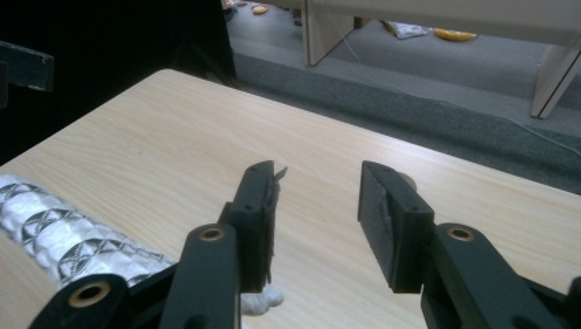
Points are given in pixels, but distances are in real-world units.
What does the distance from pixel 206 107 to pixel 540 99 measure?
1.48 m

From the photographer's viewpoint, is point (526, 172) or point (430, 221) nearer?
point (430, 221)

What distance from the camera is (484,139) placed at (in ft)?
4.18

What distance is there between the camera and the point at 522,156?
46.72 inches

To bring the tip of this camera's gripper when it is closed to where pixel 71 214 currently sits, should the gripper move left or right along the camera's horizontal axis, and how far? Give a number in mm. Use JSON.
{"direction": "left", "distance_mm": 115}

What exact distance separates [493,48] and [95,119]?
2.09 meters

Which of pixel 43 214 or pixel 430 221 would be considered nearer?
pixel 430 221

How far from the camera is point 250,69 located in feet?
6.29

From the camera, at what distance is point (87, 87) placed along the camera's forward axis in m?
1.11

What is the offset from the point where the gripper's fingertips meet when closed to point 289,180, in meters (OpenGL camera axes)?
(-0.009, -0.015, -0.284)

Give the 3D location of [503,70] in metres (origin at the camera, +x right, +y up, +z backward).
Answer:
(1.159, 0.509, -1.604)

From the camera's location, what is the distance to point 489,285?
0.05m

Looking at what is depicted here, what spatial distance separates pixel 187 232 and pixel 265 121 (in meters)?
0.22

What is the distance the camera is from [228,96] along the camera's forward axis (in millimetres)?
546

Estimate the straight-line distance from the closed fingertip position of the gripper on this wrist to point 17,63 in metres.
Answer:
0.21

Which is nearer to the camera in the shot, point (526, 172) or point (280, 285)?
point (280, 285)

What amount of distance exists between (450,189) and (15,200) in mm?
395

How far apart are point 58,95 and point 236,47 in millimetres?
1245

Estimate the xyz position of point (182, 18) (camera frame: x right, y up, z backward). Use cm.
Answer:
(-49.5, 67.4, -136.9)

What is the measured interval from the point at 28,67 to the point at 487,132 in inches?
59.62

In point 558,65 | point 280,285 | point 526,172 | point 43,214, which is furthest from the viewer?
point 558,65

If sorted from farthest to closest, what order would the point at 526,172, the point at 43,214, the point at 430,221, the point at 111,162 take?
the point at 526,172, the point at 111,162, the point at 43,214, the point at 430,221

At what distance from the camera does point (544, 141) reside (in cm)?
122.4

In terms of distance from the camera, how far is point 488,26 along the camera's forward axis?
122.6 cm

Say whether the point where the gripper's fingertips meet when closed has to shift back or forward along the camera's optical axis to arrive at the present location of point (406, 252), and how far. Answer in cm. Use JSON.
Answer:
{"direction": "back", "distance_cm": 3.9}

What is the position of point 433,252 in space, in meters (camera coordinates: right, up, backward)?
(0.033, -0.020, -0.067)

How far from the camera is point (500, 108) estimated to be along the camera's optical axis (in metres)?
1.39
